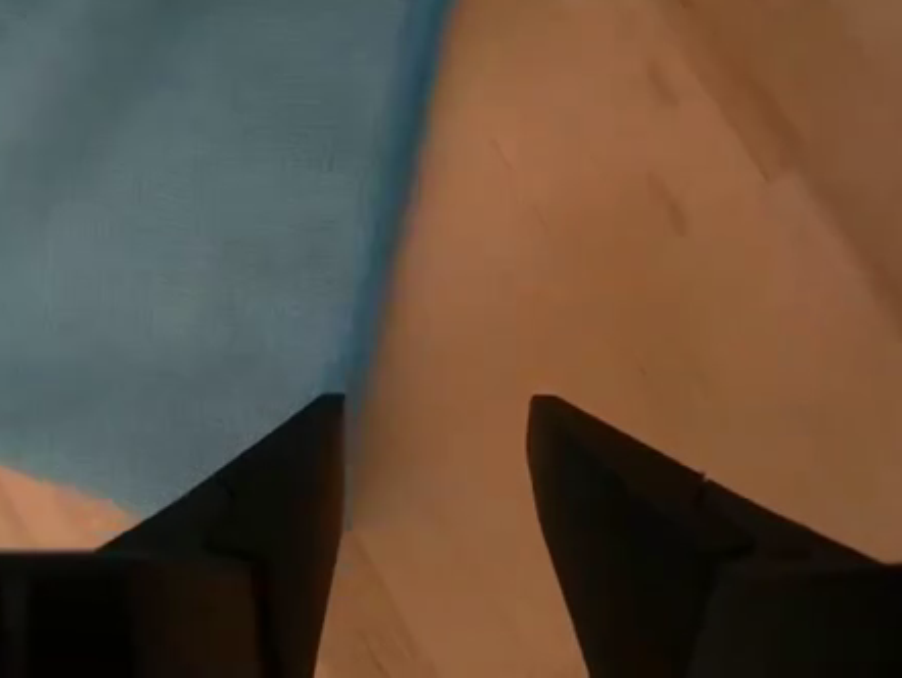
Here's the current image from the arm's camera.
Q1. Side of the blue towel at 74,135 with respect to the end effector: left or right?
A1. left

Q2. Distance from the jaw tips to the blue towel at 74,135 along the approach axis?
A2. 6.5cm

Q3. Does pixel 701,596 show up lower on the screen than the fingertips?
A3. yes

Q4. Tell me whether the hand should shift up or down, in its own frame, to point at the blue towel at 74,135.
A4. up

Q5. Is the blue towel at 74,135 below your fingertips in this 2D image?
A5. no

